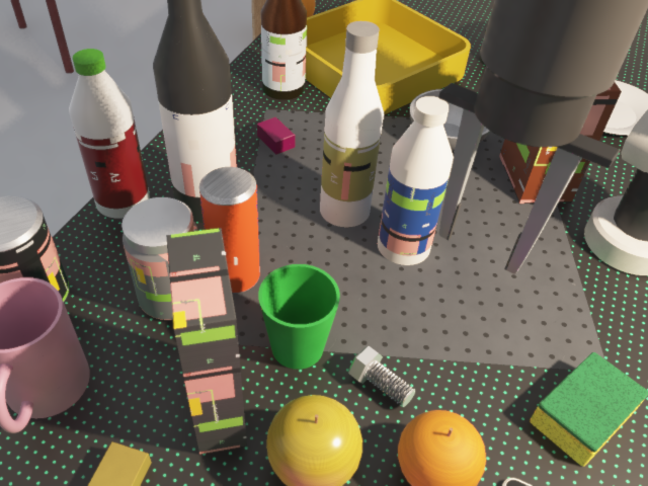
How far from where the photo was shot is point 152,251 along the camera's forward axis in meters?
0.557

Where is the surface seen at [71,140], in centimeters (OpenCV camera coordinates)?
(-73.2, -29.8, 179.5)

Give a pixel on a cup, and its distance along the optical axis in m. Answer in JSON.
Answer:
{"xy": [299, 306], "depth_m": 0.614}

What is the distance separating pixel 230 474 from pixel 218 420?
0.058 m

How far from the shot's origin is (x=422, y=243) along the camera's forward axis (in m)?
0.681

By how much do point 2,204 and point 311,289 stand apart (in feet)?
0.991

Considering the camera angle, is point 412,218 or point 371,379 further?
point 412,218

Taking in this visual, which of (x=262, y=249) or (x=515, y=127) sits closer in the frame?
(x=515, y=127)

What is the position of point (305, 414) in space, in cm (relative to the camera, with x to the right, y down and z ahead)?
(-1.5, 13.4, 49.2)

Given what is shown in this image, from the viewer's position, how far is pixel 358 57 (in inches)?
23.50

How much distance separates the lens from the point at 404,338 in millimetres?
633

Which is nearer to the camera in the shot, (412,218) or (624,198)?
(412,218)

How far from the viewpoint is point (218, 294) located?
16.78 inches

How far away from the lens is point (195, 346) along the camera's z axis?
42.5 cm

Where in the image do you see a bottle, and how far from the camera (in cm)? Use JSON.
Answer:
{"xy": [416, 185], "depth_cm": 61.8}

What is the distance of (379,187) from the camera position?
78.8 centimetres

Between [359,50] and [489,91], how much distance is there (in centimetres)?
24.9

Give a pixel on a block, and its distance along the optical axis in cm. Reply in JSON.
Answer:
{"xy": [275, 136], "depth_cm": 81.6}

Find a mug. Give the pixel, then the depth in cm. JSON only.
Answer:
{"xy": [33, 366], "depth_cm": 49.9}

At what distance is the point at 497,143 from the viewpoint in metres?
0.862

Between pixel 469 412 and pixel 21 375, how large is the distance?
15.27 inches
